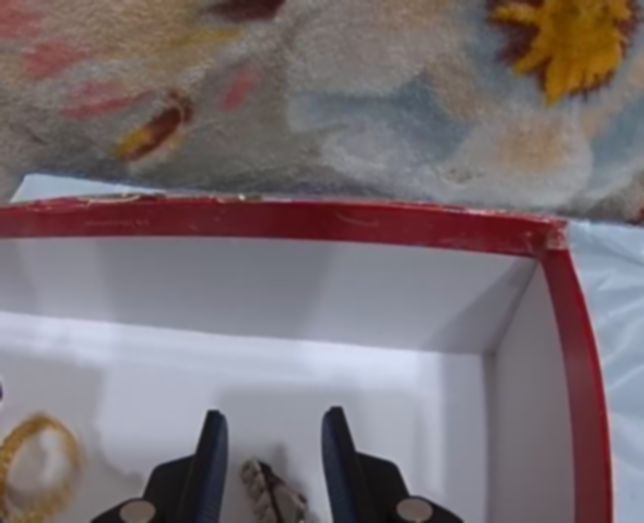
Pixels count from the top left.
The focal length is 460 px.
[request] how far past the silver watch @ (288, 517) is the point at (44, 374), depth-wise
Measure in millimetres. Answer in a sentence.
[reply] Relative to the silver watch @ (288, 517), the point at (44, 374) is further back by 60 mm.
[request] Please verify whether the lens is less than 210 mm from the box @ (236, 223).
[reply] Yep
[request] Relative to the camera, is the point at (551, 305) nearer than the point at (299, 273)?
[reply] Yep
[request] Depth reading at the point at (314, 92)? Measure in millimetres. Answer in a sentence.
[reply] The depth of the point at (314, 92) is 199 mm.
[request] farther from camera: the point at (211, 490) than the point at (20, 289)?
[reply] Nope
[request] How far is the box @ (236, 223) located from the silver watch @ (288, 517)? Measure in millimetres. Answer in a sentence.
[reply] Taking depth into account, the box @ (236, 223) and the silver watch @ (288, 517) are 112 mm apart.
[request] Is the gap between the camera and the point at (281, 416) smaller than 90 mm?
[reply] Nope
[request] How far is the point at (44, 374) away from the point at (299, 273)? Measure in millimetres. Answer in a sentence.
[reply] The vector from the point at (44, 374) to the point at (299, 273) has a length of 160 mm.
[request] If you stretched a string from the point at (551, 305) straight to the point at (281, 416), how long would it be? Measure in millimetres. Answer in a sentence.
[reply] A string stretched from the point at (551, 305) to the point at (281, 416) would measure 122 mm.
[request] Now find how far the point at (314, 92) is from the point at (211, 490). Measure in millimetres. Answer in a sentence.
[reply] The point at (211, 490) and the point at (314, 92) sit about 170 mm from each other.
